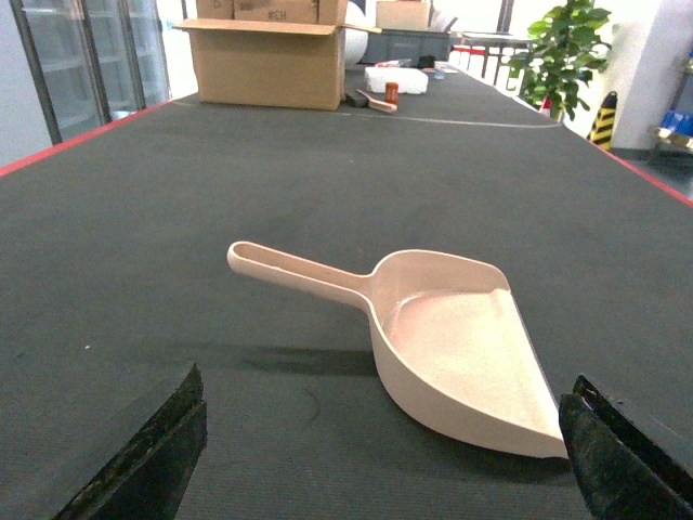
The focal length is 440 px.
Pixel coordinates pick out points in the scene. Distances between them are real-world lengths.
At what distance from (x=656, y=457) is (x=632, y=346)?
0.429m

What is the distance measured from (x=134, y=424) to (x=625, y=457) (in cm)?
9.0

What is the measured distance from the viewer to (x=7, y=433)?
0.311 meters

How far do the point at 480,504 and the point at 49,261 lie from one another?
1.764ft

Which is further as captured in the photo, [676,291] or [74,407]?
[676,291]

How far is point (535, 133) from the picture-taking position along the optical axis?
127.1cm

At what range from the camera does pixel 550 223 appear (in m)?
0.709

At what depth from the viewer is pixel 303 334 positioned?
1.390 ft

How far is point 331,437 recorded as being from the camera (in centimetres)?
32.2

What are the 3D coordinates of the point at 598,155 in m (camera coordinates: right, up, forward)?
(0.608, 0.286, 1.079)

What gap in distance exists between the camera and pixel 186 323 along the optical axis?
0.430 m

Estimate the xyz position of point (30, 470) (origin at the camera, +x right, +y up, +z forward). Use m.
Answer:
(-0.204, -0.127, 0.273)

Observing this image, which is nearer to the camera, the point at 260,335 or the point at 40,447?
the point at 40,447

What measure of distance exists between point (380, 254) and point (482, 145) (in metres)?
0.691

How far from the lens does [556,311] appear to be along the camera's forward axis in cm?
48.1

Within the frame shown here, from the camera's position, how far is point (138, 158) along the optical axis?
35.18 inches

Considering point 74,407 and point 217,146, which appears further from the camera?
point 217,146

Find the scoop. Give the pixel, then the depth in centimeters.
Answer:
(455,347), 41.3 centimeters
